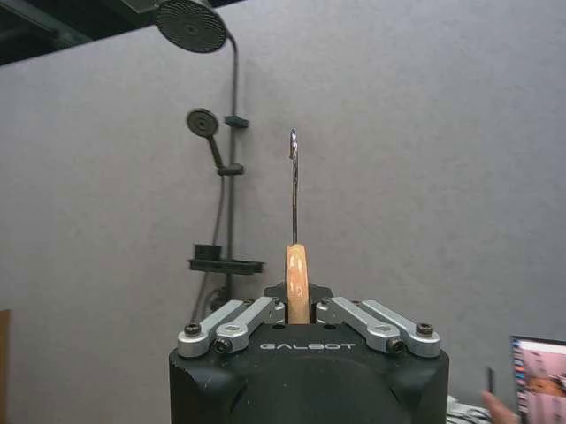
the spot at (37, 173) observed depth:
6 ft
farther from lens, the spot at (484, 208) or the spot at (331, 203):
the spot at (331, 203)
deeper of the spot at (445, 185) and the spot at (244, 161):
the spot at (244, 161)
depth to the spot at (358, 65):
4 ft
